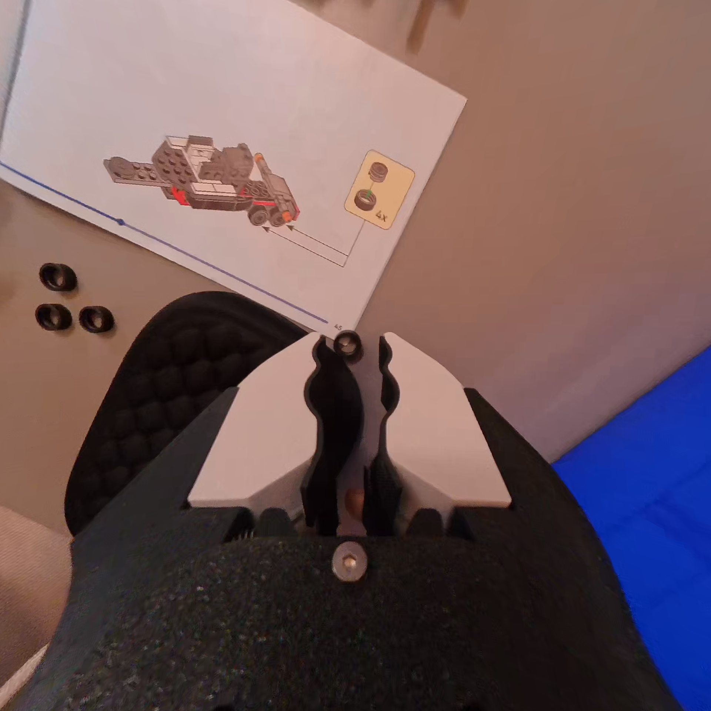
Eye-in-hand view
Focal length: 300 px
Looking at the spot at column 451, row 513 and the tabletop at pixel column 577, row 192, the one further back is the tabletop at pixel column 577, row 192.
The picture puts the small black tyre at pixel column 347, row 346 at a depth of 15.9 centimeters.
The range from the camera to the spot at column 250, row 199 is 14.7 centimeters.
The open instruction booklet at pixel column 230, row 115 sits 13.9 centimeters from the camera.
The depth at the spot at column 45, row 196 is 14.8 centimeters.
